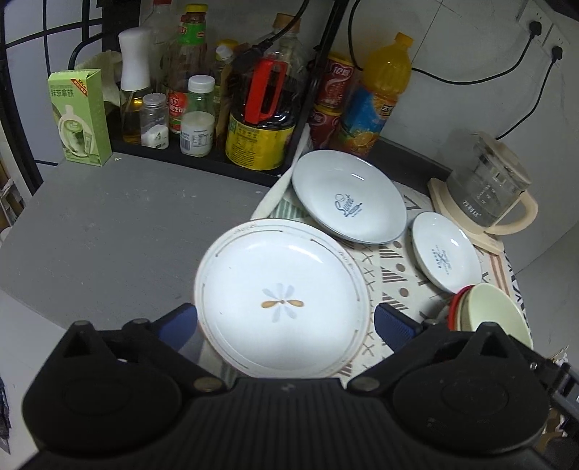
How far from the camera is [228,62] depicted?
30.9cm

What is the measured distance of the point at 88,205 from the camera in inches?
12.26

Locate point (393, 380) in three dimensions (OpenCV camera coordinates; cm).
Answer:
(2.9, 3.7, 6.2)

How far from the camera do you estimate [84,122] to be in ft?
0.931

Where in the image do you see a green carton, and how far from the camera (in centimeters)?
(80, 116), 27.4 centimeters

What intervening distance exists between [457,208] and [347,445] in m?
0.540

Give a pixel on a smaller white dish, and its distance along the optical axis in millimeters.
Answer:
(447, 253), 433 millimeters

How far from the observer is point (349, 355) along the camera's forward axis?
26.0 centimetres

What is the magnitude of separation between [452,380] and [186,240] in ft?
1.067

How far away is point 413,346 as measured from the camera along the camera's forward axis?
3.04 inches

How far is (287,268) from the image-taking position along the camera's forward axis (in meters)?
0.327

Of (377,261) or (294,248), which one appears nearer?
(294,248)

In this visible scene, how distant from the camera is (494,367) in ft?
0.176

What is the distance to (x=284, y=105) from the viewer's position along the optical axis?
33.0 centimetres

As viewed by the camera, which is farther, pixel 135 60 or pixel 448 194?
pixel 448 194

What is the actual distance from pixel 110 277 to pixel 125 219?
0.086m

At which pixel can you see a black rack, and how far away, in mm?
[203, 159], 390 mm

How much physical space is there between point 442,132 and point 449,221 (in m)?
0.212

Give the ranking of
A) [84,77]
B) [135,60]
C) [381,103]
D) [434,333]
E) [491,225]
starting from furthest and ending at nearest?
[491,225]
[381,103]
[135,60]
[84,77]
[434,333]

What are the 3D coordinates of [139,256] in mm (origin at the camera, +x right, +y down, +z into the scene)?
(-181, 18, 296)
